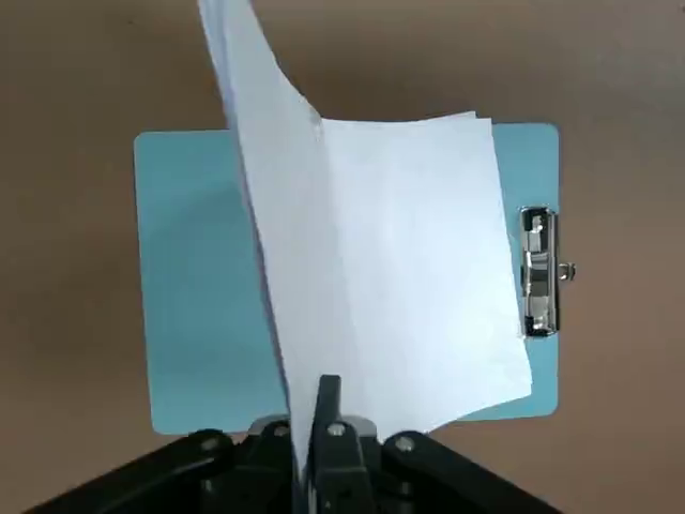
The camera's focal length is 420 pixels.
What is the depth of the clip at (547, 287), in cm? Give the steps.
Real span ≈ 9.5 cm
Opposite edges: (547, 208), (547, 335)
Apparent span = 335 - 208 = 127 px
Depth = focal length · real span / apparent span = 420 · 9.5 / 127 = 31.4 cm
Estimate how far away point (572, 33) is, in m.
0.302
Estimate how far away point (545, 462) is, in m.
0.321
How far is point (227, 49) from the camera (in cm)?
15.3
